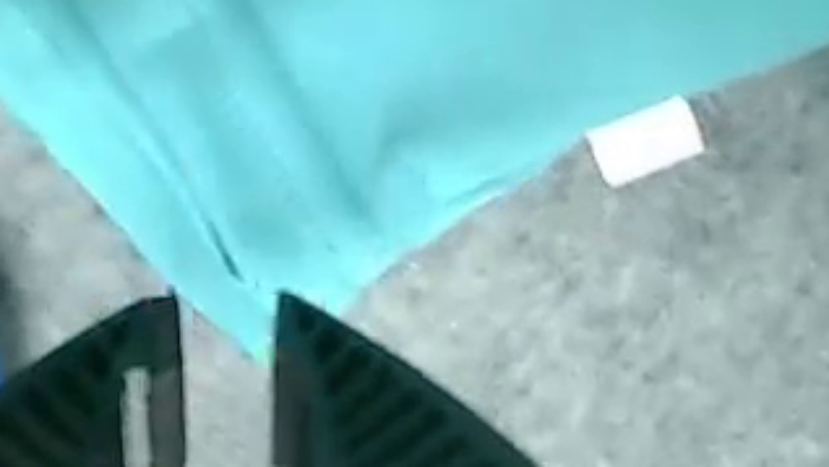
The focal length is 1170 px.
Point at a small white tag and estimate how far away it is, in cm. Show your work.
Position in the image: (645, 142)
Opposite edges: (598, 162), (697, 122)
Size in pixels = sqrt((697 - 598)^2 + (162 - 122)^2) = 107 px
Real size ≈ 1.6 cm
Distance = focal length * real size / size in pixels = 1170 * 1.6 / 107 = 17.5 cm
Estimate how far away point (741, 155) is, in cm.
17.8
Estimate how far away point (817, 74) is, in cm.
17.4
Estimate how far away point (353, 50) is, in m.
0.165
